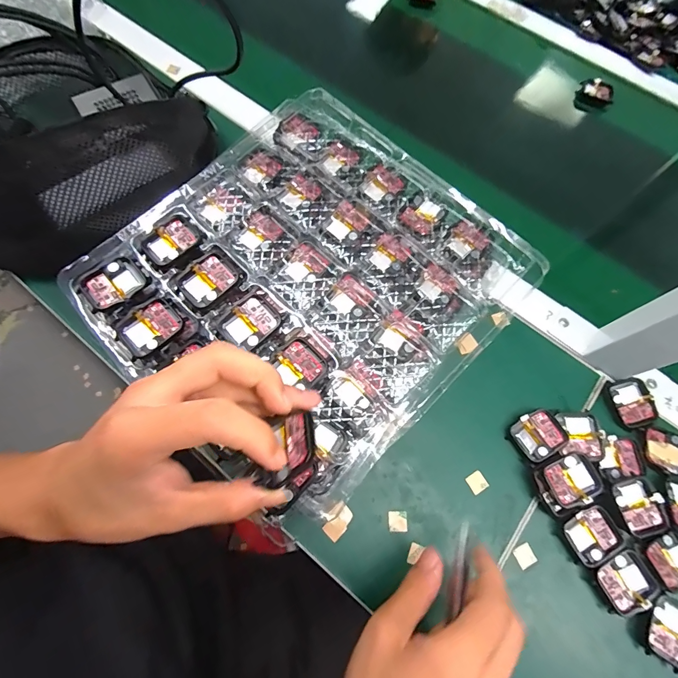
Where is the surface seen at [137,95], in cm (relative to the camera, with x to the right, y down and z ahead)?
(-19.8, -23.9, 35.5)

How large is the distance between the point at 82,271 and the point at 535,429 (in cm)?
40.5

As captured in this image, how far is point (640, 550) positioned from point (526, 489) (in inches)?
3.85

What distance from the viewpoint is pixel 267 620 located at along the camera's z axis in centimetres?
41.9

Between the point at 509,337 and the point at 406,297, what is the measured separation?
5.88 inches

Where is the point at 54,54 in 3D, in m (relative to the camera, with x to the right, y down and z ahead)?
(-0.295, -0.296, 0.376)

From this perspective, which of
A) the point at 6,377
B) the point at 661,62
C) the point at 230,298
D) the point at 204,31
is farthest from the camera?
the point at 6,377

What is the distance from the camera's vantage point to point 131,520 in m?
0.18

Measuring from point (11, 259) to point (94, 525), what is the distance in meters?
0.30

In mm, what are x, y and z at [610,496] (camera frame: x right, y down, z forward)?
(229, 133, 305)

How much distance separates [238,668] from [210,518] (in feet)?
1.00

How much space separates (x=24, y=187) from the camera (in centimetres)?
32.2

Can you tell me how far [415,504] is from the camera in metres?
0.31

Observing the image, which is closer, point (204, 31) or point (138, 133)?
point (138, 133)

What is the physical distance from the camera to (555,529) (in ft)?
1.00

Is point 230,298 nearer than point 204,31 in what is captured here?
Yes

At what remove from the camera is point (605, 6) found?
0.56 m

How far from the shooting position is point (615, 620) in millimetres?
285

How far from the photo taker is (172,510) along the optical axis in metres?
0.18

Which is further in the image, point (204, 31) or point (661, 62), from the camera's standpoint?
point (204, 31)

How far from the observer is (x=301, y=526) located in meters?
0.30

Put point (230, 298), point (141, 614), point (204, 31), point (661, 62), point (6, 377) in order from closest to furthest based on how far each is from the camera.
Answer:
point (230, 298), point (141, 614), point (661, 62), point (204, 31), point (6, 377)

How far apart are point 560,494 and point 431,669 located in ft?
0.58
